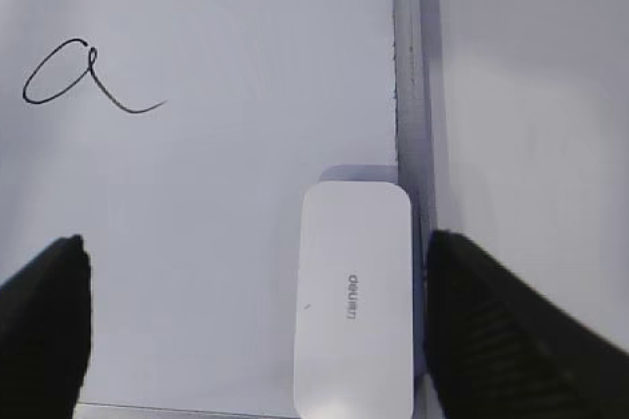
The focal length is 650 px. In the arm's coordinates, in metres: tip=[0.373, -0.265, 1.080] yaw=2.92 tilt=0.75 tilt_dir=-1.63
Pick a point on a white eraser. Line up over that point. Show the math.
White eraser: at (355, 303)
Where the gripper would land: (315, 322)
Error right in the picture ~ 0.021 m
Error up in the picture ~ 0.010 m
Picture right, in the arm's axes = (cos(yaw), sin(yaw)) = (cos(2.92), sin(2.92)) = (-0.976, 0.220)
Picture up, in the arm's axes = (-sin(yaw), cos(yaw)) = (-0.220, -0.976)
Move = error right * picture right + error up * picture up = 0.021 * (-0.976, 0.220) + 0.010 * (-0.220, -0.976) = (-0.023, -0.005) m
Target = tip + move = (0.373, -0.265) + (-0.023, -0.005) = (0.350, -0.270) m
Distance to move = sqrt((-0.023)**2 + (-0.005)**2) = 0.024 m
Lined up before moving (within 0.02 m)? 0.024 >= 0.02, so no
